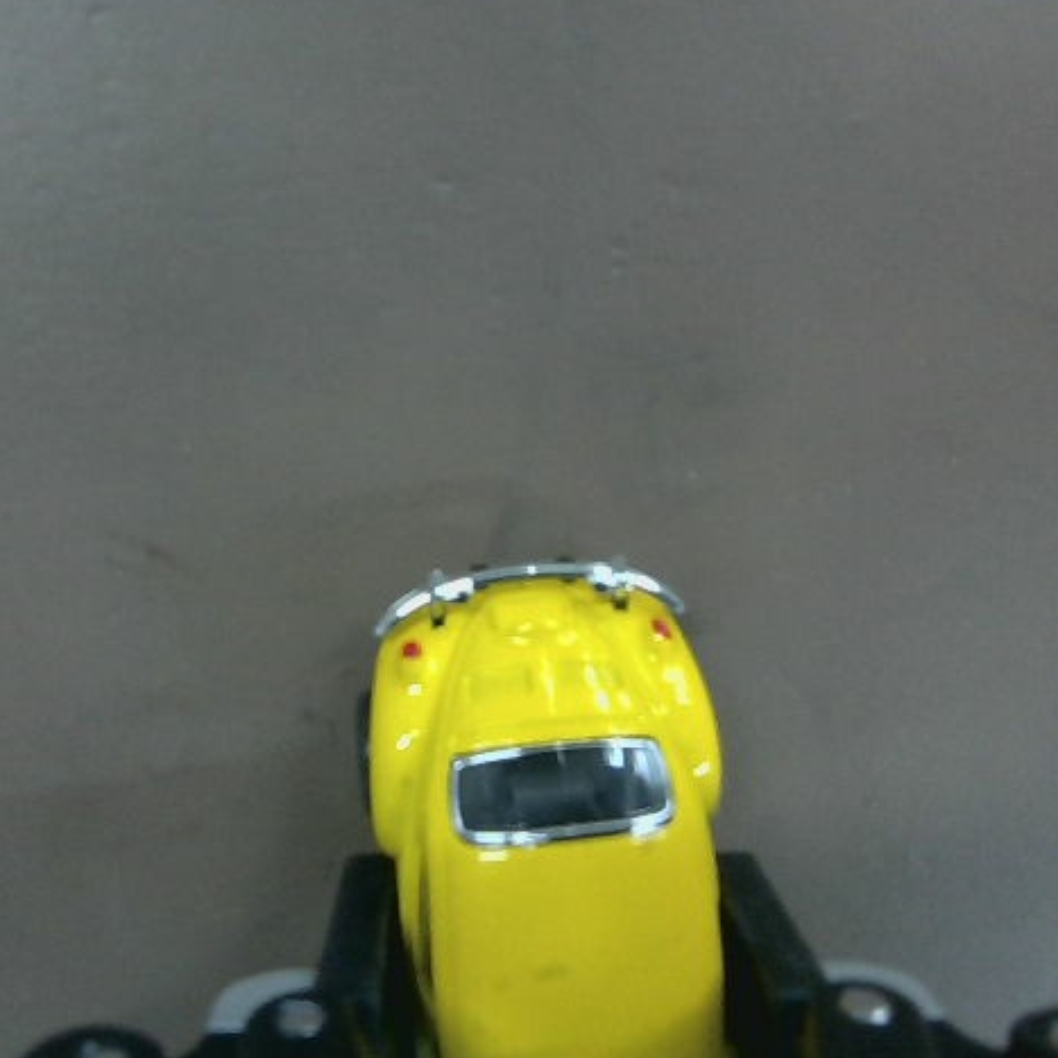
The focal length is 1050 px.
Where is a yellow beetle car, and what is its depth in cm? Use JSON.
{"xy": [544, 773], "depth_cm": 12.3}
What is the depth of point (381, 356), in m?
0.15
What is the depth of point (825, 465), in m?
0.15
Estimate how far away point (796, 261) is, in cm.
15.0
